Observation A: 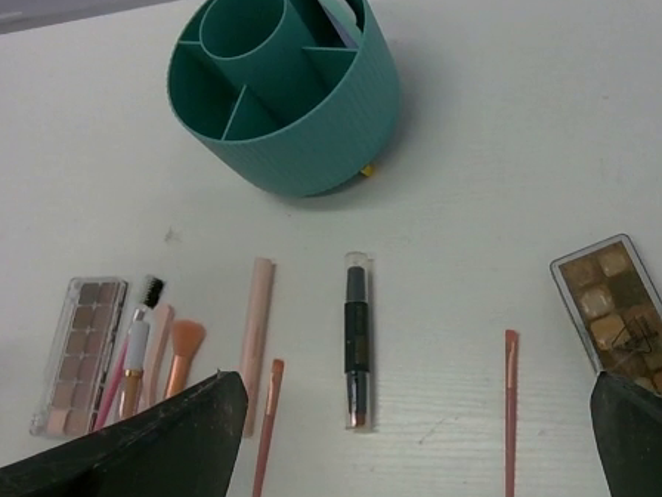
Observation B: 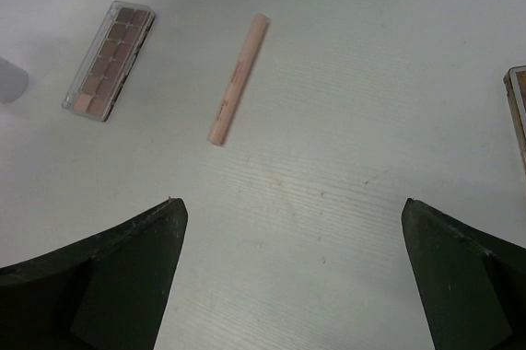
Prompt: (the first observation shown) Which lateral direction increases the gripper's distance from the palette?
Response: left

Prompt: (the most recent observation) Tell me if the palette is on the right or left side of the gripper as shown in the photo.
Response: left

